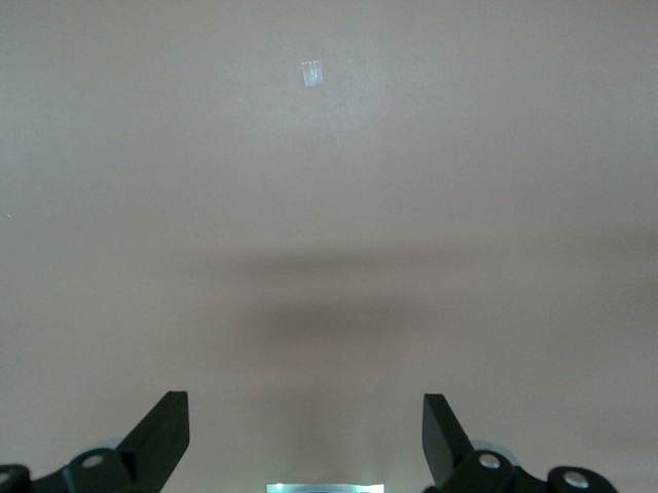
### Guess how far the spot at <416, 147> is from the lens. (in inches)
21.0

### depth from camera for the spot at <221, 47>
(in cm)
50.6

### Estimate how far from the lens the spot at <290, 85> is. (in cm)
51.6

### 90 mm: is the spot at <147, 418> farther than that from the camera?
Yes.

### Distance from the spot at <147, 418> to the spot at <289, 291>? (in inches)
17.6

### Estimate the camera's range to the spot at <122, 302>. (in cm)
58.7

